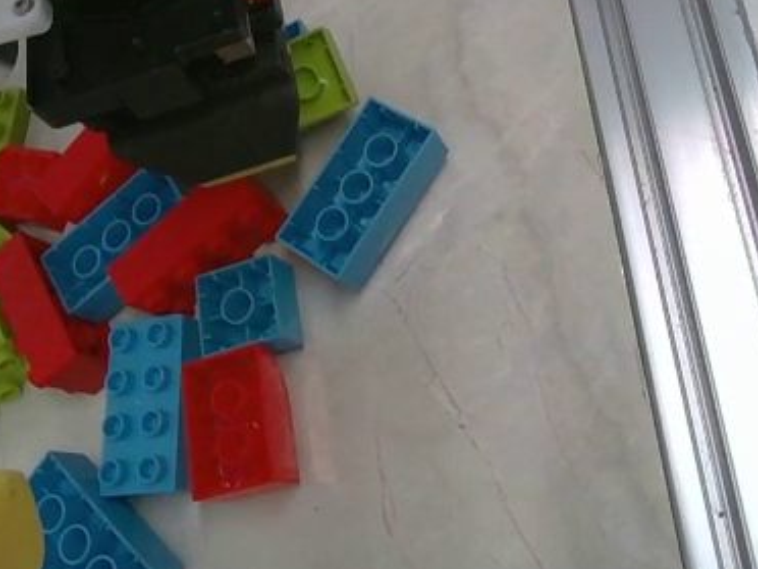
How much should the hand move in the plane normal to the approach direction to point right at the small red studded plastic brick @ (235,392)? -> 0.069 m left, then 0.107 m down
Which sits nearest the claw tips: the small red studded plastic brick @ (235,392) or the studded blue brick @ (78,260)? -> small red studded plastic brick
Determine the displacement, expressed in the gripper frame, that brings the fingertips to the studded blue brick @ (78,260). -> 0.141 m left, then 0.085 m down, then 0.209 m forward
